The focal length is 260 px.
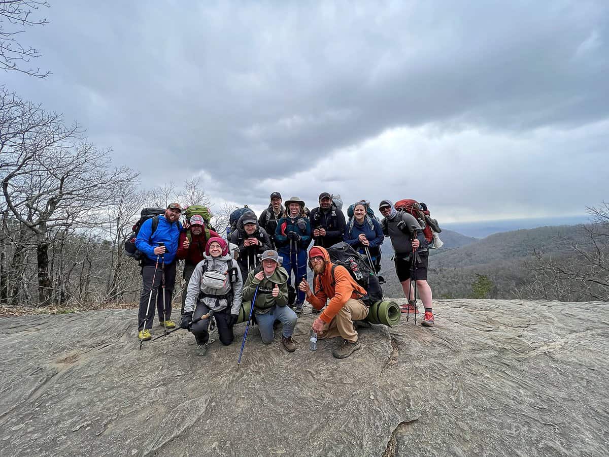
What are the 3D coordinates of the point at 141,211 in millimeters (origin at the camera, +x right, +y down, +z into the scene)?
(-3577, -363, 5637)

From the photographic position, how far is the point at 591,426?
298cm

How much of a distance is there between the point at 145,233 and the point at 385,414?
5.23 meters

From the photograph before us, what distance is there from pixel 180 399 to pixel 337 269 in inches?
117

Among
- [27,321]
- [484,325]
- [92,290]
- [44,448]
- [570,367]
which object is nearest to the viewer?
[44,448]

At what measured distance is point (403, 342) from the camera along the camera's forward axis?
15.4 ft

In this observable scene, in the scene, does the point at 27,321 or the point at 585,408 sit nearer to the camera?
the point at 585,408

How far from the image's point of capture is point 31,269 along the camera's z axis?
14453mm

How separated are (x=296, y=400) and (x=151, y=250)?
12.8 ft

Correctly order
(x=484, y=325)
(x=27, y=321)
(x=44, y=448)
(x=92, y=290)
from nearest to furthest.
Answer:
1. (x=44, y=448)
2. (x=484, y=325)
3. (x=27, y=321)
4. (x=92, y=290)

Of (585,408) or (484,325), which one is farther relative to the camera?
(484,325)

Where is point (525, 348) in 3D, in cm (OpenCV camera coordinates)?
(407, 221, 471)

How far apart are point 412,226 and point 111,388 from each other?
5978 mm

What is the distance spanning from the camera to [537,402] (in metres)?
3.33

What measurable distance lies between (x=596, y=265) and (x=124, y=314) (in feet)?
96.4

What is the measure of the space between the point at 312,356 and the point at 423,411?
5.94 feet

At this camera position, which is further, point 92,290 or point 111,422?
point 92,290

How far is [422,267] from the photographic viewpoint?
5527 mm

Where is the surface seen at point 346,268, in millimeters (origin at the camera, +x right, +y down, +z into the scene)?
(769, 741, 4707)

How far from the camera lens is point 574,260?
794 inches

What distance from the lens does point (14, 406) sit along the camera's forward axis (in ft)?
11.5

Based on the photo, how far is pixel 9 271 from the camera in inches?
454

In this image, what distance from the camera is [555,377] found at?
12.7 feet
